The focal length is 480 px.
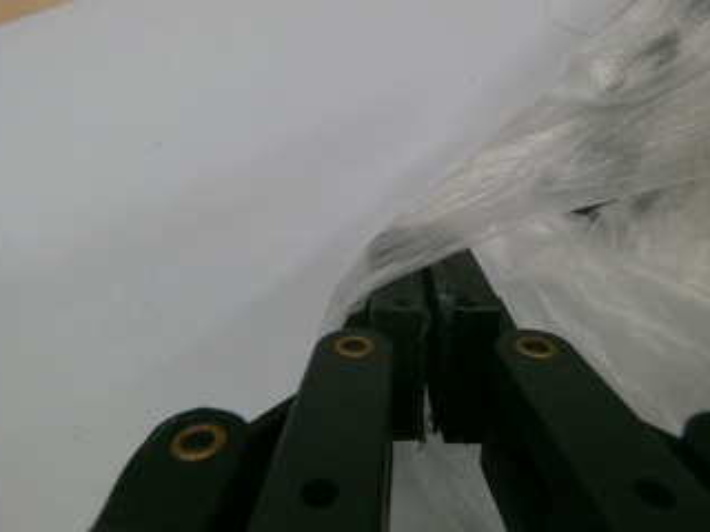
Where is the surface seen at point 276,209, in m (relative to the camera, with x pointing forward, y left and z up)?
(0.128, 0.021, 0.015)

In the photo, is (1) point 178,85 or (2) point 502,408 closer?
(2) point 502,408

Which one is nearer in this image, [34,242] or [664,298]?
[664,298]

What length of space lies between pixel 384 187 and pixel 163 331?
0.07 meters

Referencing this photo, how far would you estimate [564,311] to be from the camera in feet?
0.31

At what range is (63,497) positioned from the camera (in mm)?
96

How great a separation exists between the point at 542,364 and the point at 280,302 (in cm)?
6.5

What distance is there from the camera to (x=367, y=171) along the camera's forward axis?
0.437 ft

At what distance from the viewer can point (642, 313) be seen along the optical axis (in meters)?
0.10

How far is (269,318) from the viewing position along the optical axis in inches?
4.46

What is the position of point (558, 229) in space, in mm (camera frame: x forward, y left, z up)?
(103, -44, 8)

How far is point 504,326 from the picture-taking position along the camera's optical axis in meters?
0.08

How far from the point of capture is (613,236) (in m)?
0.10

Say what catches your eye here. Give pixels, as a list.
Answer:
- clear plastic bag (673, 222)

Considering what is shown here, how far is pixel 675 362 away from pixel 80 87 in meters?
0.18

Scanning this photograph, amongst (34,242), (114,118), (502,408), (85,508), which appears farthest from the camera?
(114,118)

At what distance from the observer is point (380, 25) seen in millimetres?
163

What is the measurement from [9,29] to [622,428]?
0.702 feet
